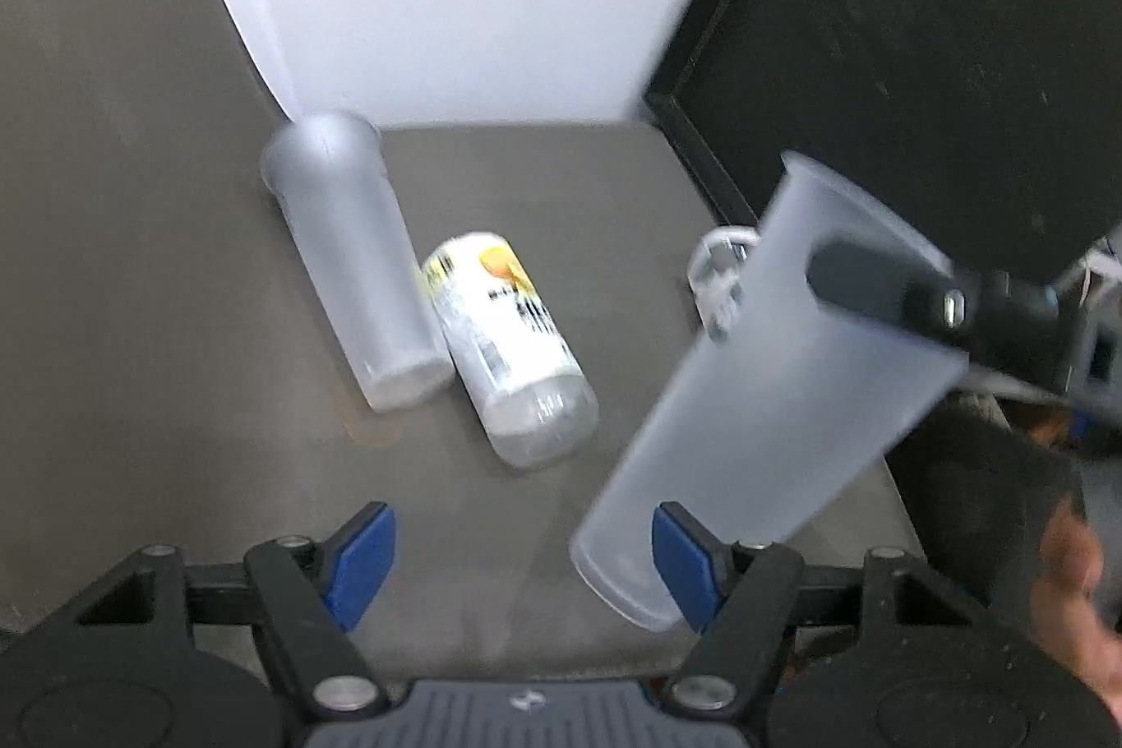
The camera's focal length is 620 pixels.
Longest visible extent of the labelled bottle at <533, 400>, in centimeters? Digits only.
13.5

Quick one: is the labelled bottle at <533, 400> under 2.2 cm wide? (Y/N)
N

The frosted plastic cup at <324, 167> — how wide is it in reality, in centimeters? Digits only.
6.2

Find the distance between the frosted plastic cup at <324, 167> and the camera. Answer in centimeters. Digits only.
34.9

